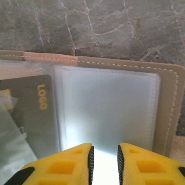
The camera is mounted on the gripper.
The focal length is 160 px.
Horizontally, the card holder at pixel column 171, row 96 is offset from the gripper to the right.
